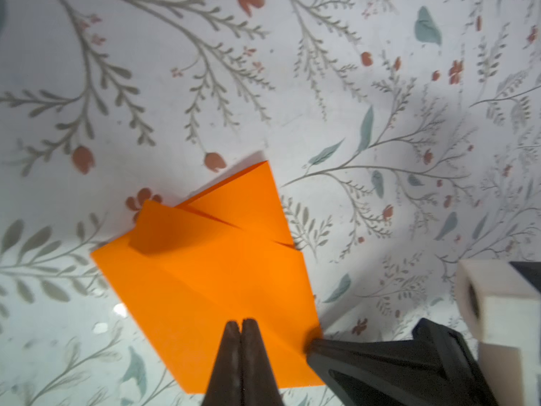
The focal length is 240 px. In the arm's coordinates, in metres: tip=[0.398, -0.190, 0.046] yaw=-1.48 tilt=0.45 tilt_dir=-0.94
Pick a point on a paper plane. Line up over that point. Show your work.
Paper plane: pixel (217, 277)
Where the gripper would land: (210, 275)
Error right in the image ≈ 0.004 m
Error up in the image ≈ -0.002 m
Image right, in the arm's axes = (cos(yaw), sin(yaw)) = (cos(-1.48), sin(-1.48)) = (0.091, -0.996)
Image up, in the arm's axes = (-sin(yaw), cos(yaw)) = (0.996, 0.091)
Move = error right · image right + error up · image up = 0.004 · (0.091, -0.996) + (-0.002) · (0.996, 0.091) = (-0.002, -0.004) m
Goal = tip + move = (0.398, -0.190) + (-0.002, -0.004) = (0.396, -0.194) m
Distance to move = √((-0.002)² + (-0.004)²) = 0.004 m
Already lined up (within 0.02 m)? 0.004 < 0.02, so yes
